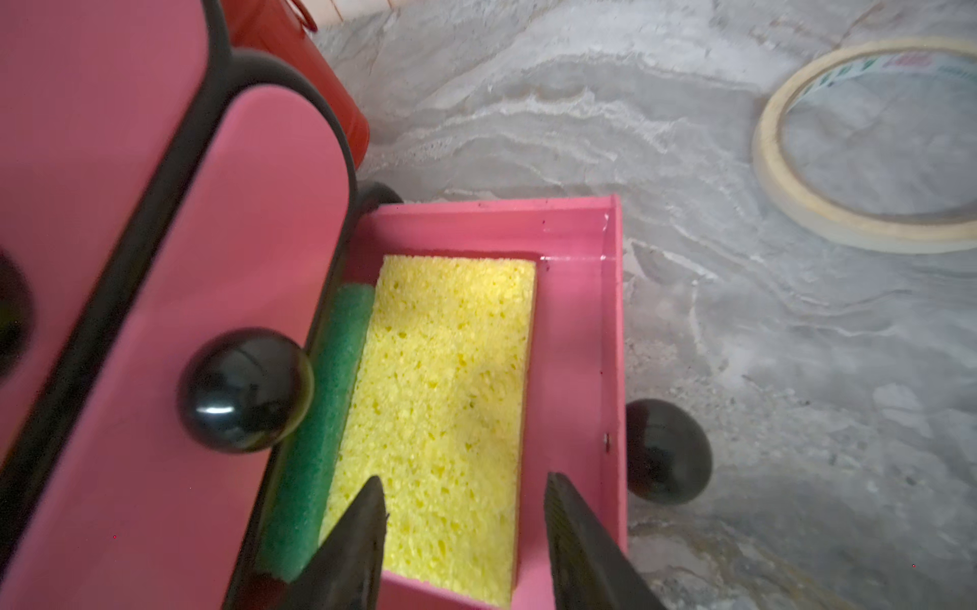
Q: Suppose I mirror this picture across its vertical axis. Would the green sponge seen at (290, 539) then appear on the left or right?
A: right
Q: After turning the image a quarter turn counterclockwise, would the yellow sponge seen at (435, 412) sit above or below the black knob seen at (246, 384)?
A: above
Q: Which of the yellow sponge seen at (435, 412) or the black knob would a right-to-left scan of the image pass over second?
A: the black knob
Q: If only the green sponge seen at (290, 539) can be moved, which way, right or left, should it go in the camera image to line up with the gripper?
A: right
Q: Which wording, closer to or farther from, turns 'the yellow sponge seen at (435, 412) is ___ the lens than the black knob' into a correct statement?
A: farther from
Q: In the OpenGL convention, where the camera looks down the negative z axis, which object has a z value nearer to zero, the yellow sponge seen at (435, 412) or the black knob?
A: the black knob
